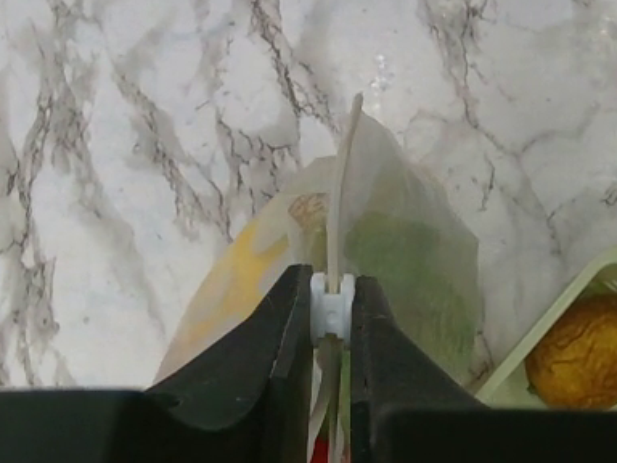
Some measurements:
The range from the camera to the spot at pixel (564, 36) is 36 centimeters.
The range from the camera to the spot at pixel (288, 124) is 39 centimeters.
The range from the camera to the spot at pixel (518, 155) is 36 centimeters.
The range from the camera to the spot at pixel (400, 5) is 38 centimeters.
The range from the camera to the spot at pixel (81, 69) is 43 centimeters.
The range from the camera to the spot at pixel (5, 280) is 43 centimeters.
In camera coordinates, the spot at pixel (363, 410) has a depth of 7 centimeters.
